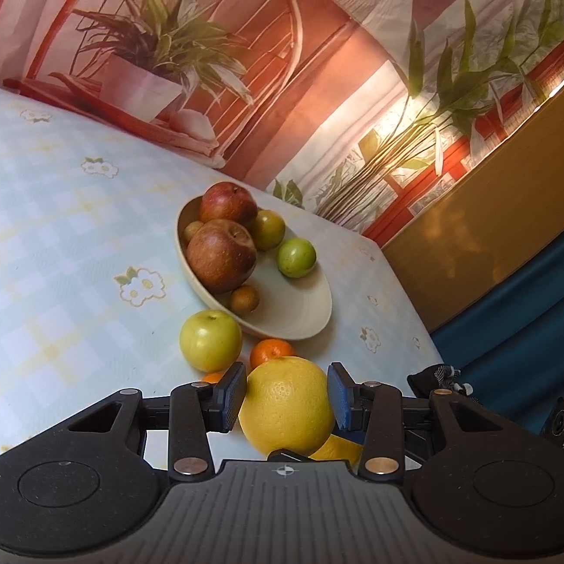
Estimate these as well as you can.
[INFO] the green apple at pixel (211,336) grip opening: 4.6cm.
[INFO] the beige plate at pixel (293,310) distance from the green apple at pixel (211,336): 15.3cm.
